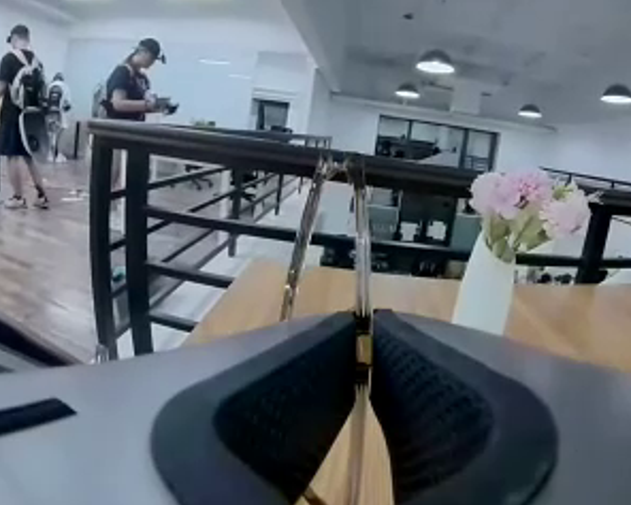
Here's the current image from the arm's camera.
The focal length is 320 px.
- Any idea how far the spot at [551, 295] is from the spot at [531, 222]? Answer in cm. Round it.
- around 49cm
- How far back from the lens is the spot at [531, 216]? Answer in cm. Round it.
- around 31cm
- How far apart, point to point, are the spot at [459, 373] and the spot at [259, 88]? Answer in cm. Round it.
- around 513cm
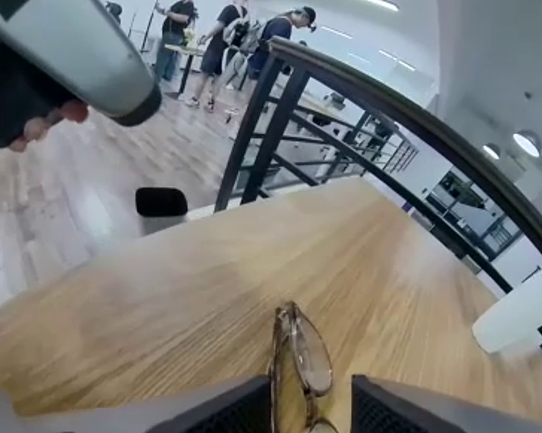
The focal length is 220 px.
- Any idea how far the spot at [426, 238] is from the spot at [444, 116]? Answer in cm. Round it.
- around 575cm
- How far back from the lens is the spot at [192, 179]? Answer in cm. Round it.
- around 177cm
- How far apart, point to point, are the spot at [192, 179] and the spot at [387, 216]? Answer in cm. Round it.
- around 159cm
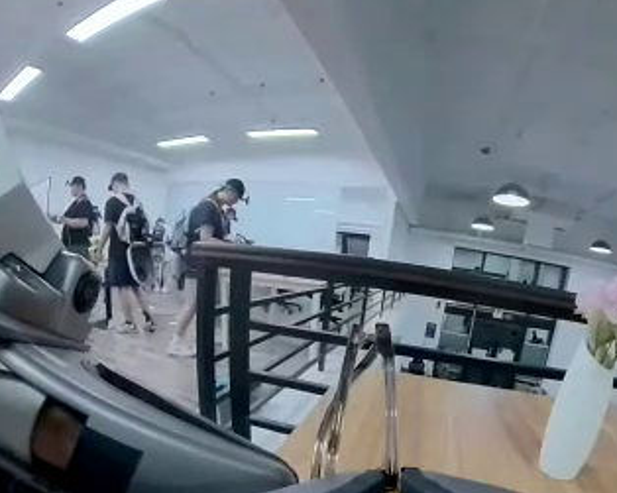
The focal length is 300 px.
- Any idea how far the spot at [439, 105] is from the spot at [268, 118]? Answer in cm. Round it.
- around 272cm
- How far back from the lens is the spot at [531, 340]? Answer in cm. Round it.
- around 489cm
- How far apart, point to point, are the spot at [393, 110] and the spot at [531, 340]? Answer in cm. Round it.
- around 552cm
